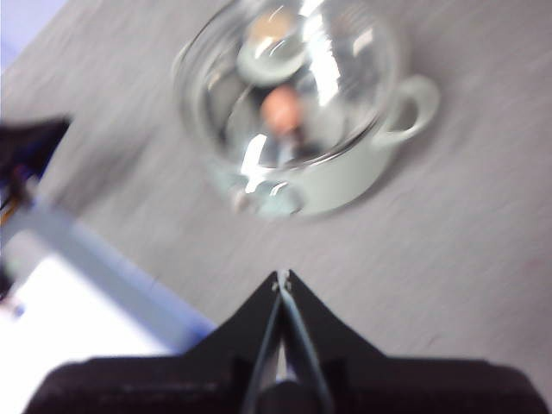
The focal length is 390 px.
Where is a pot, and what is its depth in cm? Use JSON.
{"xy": [345, 185], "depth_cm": 42.0}
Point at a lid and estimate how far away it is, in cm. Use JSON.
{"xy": [335, 78], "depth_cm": 49.7}
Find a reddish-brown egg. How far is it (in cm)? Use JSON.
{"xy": [280, 109], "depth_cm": 44.7}
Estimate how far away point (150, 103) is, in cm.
63.7
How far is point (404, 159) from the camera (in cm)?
50.2
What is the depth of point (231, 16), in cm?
46.5
